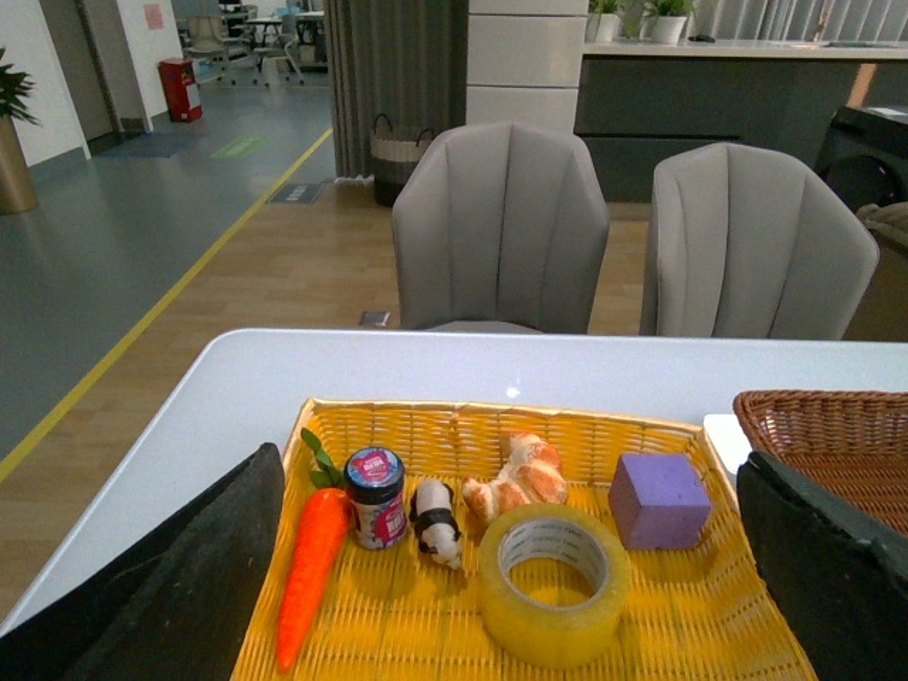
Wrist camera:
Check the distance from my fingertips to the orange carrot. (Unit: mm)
382

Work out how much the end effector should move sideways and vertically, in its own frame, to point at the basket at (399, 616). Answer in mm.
50 left, then 321 down

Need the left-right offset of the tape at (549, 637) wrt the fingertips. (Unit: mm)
55 right

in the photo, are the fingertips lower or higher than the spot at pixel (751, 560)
higher

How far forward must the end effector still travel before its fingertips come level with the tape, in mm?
151

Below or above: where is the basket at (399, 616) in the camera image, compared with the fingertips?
below

